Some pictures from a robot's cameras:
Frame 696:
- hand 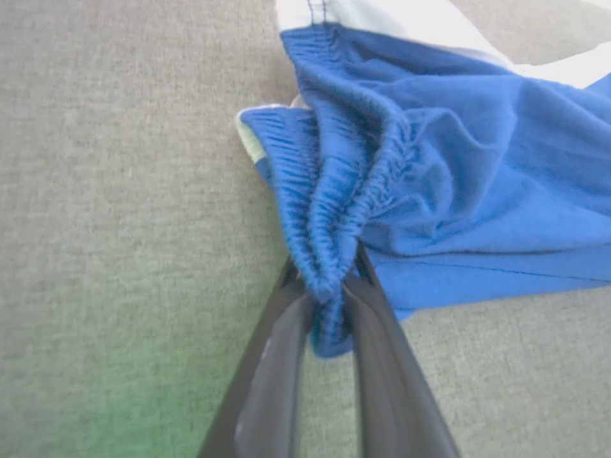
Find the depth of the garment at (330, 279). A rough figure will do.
3 inches.

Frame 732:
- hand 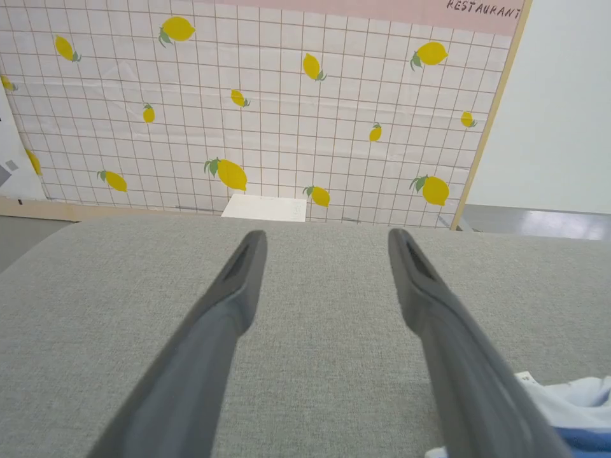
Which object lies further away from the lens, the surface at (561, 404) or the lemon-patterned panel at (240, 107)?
The lemon-patterned panel at (240, 107).

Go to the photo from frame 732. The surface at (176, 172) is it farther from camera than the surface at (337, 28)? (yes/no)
Yes.

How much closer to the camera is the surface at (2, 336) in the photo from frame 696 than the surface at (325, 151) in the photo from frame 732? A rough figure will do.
29 inches.

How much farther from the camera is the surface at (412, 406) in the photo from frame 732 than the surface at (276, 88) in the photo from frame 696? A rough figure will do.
3 inches.

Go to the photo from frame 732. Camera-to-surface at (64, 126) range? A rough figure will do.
32 inches.

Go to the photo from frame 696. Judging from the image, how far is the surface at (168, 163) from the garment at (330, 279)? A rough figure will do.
3 inches.

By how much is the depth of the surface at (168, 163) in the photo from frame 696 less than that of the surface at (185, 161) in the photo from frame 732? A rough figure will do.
30 inches.

